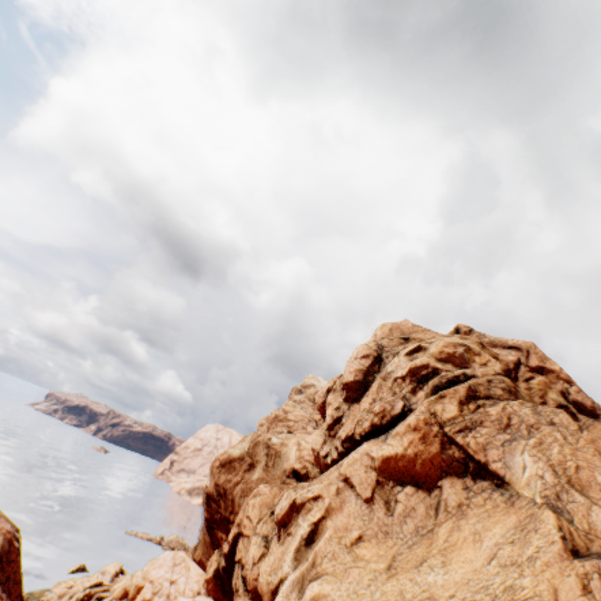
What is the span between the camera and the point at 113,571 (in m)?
52.1

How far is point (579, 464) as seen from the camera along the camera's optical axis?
2237cm

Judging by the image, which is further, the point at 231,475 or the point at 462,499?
the point at 231,475

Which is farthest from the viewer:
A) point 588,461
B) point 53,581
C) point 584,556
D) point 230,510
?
point 53,581

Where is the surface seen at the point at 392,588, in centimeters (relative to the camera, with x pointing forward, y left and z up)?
(1794, -385, -1212)

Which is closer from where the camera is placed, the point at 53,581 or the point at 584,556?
the point at 584,556

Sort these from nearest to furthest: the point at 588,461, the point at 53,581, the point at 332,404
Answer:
the point at 588,461
the point at 332,404
the point at 53,581

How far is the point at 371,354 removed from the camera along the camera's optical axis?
94.8 ft

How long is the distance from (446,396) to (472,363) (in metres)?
4.59

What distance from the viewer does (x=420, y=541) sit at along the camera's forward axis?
20.2m

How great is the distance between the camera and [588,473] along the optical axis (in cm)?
2202

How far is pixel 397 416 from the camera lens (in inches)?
981

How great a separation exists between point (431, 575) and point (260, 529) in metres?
10.1

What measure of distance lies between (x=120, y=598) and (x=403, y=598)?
145 ft

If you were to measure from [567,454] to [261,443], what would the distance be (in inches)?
939

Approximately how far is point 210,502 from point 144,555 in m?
52.4

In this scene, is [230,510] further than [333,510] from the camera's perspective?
Yes

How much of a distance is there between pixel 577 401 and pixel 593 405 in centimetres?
115

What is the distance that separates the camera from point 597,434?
28485 mm

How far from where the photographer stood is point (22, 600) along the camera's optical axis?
25125mm

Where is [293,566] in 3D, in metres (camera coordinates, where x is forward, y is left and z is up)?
(19.82, 0.32, -12.37)

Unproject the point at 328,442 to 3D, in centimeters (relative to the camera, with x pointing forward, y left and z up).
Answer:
(2810, -185, -942)

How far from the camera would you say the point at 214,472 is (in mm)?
40434
